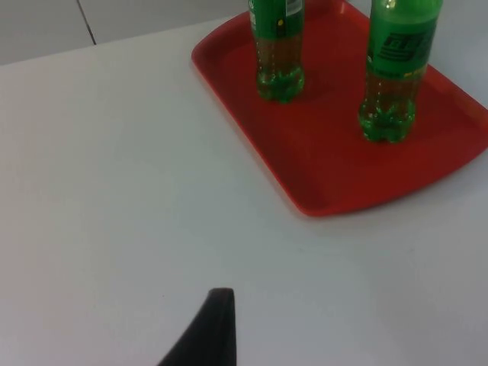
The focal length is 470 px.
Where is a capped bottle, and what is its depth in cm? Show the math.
Pixel: (396, 69)
Edge pixels: (366, 66), (424, 72)
Apparent span = √((424 − 366)² + (72 − 66)²) = 58 px
Real span ≈ 5.5 cm
Depth = focal length × real span / apparent span = 470 × 5.5 / 58 = 44.6 cm
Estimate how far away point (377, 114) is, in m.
0.51
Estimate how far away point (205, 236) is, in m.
0.47
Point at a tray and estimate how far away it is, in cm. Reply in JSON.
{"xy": [320, 198], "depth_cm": 49.1}
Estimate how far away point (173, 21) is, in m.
0.71
